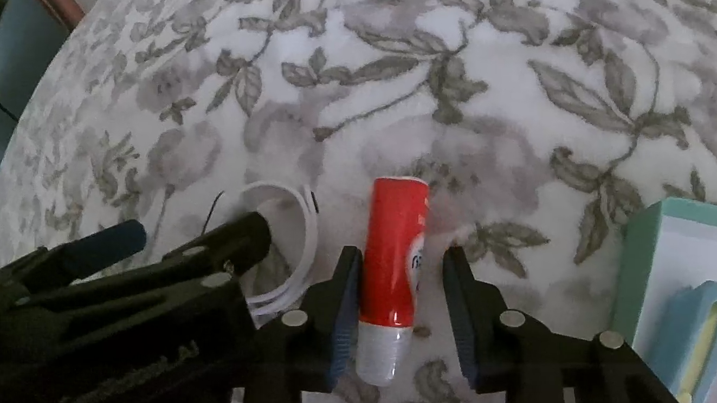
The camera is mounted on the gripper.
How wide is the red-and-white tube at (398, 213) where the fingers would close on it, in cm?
1.8 centimetres
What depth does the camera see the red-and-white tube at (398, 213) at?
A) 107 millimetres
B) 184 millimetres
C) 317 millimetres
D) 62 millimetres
A)
